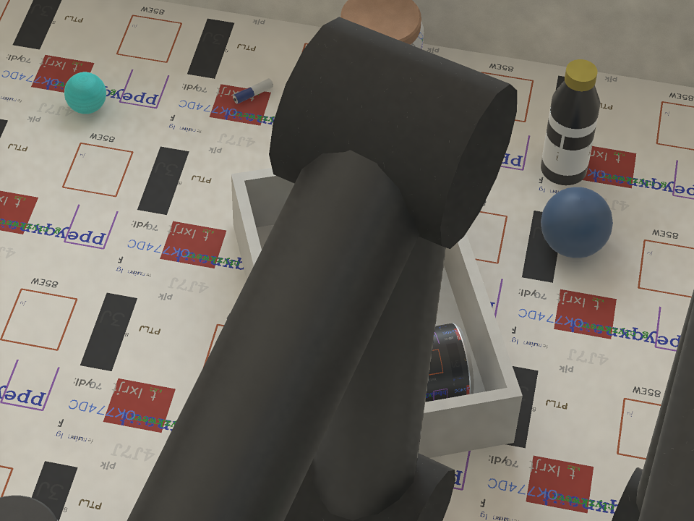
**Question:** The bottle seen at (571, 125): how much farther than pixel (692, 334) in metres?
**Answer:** Just about 0.75 m.

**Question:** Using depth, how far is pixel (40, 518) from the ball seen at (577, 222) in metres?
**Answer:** approx 0.59 m

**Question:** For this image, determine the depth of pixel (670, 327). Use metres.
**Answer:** It's 1.65 m away.

